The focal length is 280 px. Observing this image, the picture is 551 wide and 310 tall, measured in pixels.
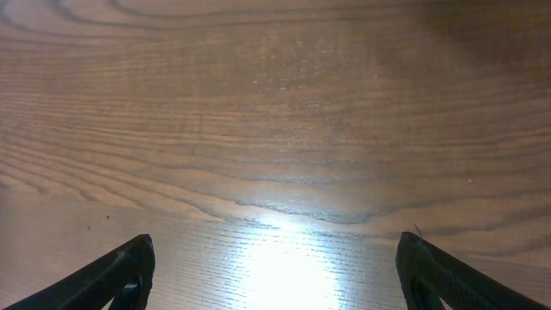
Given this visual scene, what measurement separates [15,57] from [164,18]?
25.5 cm

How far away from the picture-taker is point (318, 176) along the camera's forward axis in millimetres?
255

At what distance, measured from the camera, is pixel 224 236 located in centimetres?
29.2

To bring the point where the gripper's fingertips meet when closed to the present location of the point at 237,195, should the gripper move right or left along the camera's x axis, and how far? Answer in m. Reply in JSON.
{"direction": "left", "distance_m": 0.036}

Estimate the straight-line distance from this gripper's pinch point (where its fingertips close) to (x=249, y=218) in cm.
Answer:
19.0

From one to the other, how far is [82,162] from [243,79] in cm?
24.4

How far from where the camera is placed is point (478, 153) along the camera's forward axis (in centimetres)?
21.3

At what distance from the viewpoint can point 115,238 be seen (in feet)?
1.126

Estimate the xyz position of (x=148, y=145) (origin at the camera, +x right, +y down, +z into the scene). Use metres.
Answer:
(-0.142, -0.010, 0.317)

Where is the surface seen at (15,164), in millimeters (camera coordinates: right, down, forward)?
(-373, 16, 400)

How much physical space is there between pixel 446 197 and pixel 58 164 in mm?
452

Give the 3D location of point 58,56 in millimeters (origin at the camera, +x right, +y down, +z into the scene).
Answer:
(-276, -126, 357)

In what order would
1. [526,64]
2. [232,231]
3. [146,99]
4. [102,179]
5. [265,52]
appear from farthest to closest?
[102,179]
[146,99]
[232,231]
[265,52]
[526,64]

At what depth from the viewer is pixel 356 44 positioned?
237 millimetres

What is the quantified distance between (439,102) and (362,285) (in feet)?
0.552

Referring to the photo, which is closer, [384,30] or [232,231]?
[384,30]

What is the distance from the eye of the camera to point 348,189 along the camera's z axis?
0.810 feet

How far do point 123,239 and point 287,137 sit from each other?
24.3 centimetres

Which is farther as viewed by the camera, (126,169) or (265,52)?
(126,169)

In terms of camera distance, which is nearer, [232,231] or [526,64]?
[526,64]

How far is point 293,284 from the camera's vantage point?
0.884 ft

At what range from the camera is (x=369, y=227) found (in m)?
0.243

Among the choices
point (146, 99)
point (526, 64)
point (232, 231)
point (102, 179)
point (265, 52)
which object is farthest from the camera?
point (102, 179)

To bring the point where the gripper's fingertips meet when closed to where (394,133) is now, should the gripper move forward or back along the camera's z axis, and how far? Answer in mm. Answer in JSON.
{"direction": "forward", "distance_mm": 137}

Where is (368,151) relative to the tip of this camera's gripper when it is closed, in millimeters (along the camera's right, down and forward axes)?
(82, -37, 145)

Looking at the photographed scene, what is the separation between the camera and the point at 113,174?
0.338 metres

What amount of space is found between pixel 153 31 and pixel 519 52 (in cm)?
33.3
